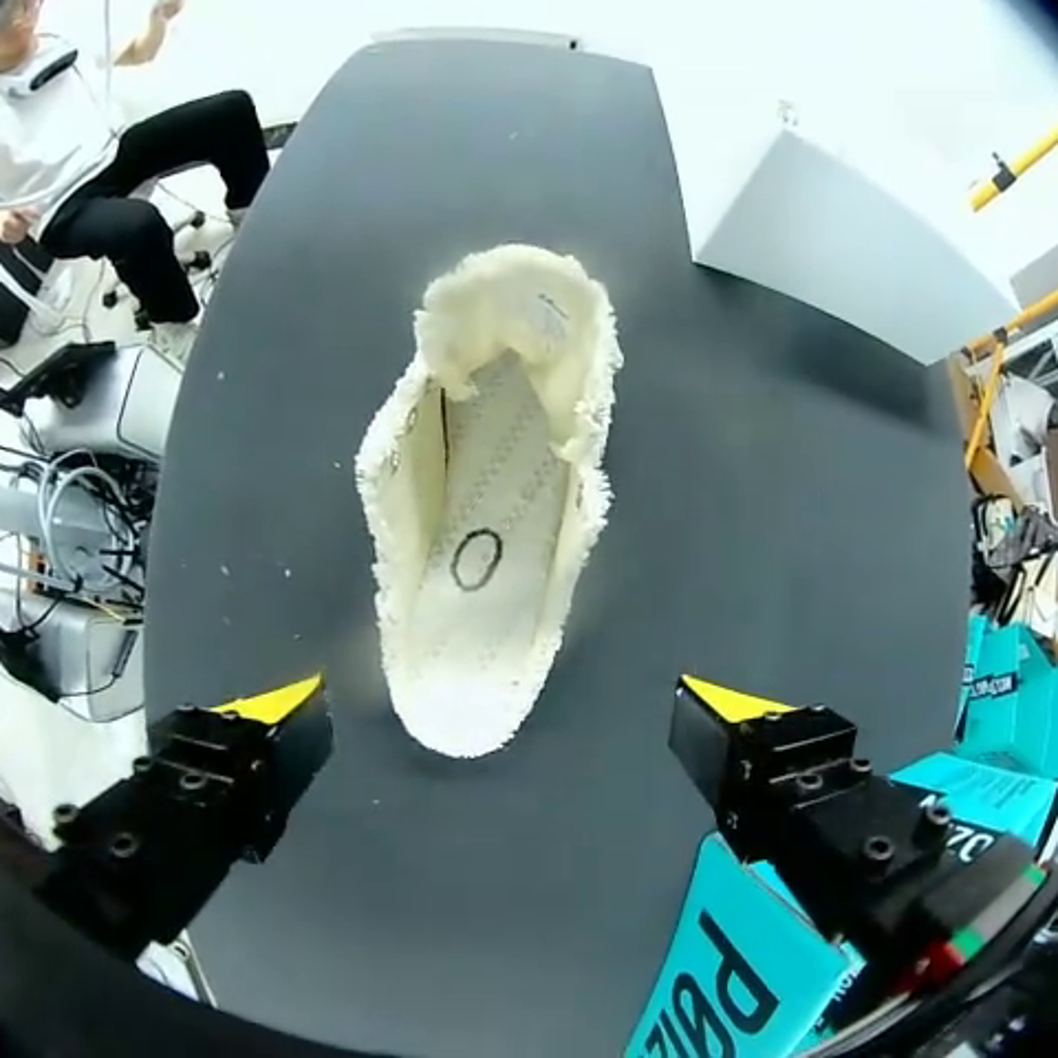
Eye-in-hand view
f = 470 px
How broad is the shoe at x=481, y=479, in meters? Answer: approx. 0.081 meters
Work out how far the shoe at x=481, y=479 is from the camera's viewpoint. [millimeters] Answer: approx. 238 millimeters
